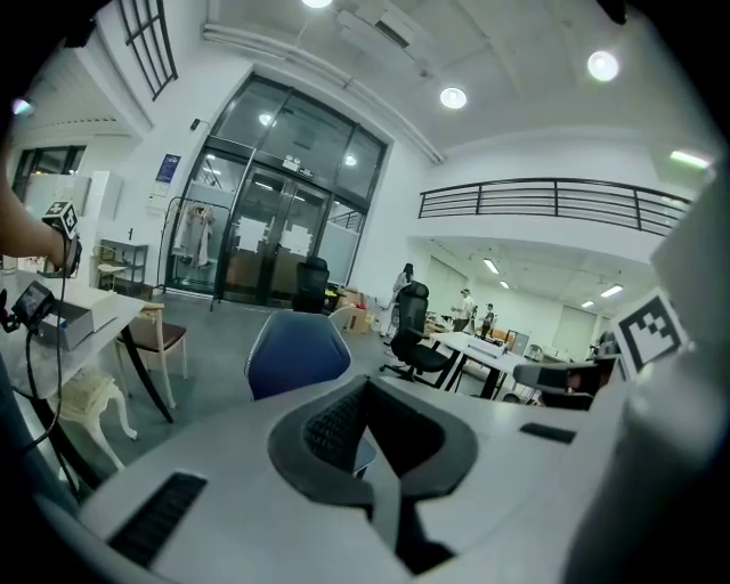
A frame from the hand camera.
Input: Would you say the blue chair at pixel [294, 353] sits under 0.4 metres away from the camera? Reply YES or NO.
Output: NO
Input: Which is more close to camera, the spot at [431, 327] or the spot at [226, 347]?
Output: The spot at [226, 347]
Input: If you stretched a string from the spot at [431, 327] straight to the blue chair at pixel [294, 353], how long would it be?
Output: 5.09 metres
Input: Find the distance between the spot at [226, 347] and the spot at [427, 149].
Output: 5.70 metres
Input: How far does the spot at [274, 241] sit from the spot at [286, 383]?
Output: 2.95 metres
